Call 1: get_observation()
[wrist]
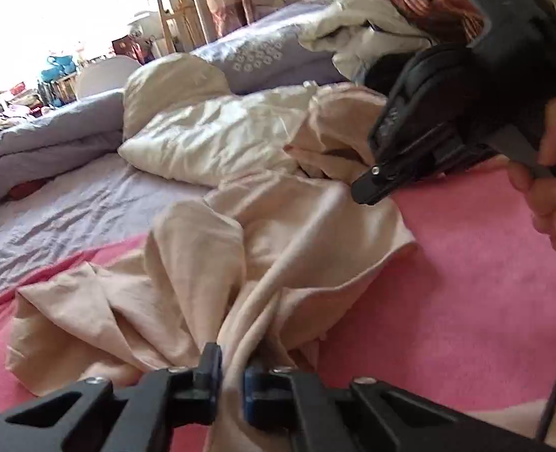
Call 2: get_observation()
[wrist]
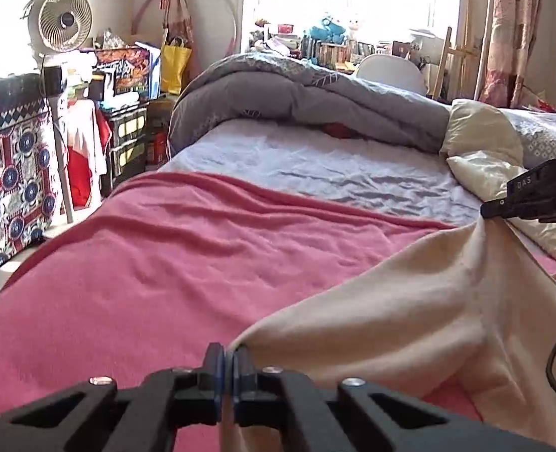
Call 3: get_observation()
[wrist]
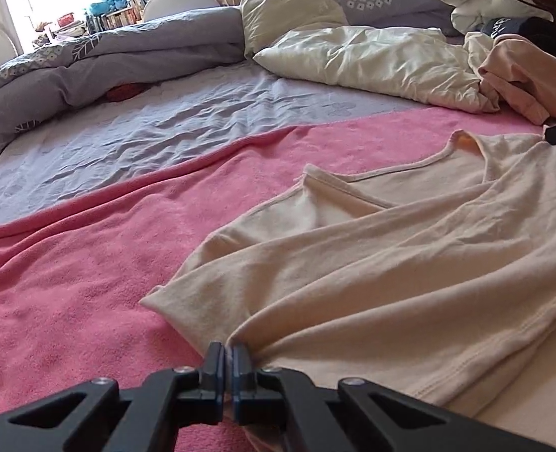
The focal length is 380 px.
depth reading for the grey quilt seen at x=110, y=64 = 28.5 inches
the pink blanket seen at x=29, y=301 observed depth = 8.5 inches
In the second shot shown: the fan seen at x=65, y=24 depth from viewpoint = 39.6 inches
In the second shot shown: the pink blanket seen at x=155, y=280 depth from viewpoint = 11.9 inches
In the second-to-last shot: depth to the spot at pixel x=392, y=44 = 88.1 inches
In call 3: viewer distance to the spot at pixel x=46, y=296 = 8.5 inches
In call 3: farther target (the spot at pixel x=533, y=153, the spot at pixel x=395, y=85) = the spot at pixel x=395, y=85
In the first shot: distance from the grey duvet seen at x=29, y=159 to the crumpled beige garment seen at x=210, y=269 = 31.4 inches
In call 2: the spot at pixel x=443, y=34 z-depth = 82.9 inches
